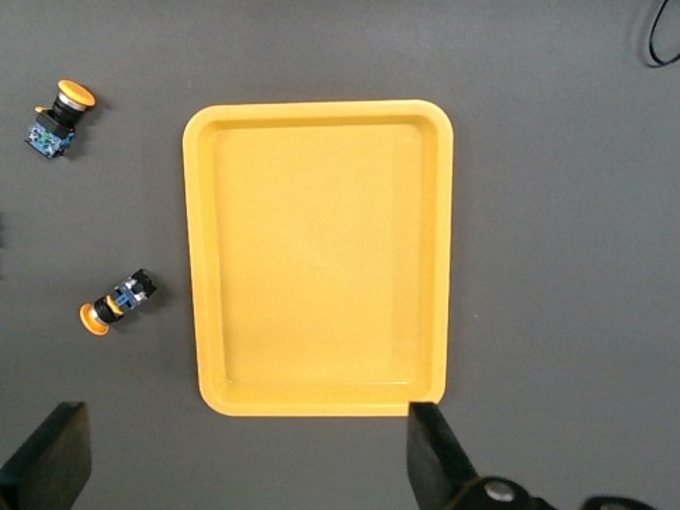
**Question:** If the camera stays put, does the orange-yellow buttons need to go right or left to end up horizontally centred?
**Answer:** right

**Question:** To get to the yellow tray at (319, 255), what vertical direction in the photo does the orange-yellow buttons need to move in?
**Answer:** down

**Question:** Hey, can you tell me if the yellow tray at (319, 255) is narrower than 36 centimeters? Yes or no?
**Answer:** yes

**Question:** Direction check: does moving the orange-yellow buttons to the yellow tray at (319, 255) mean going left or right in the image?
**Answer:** right

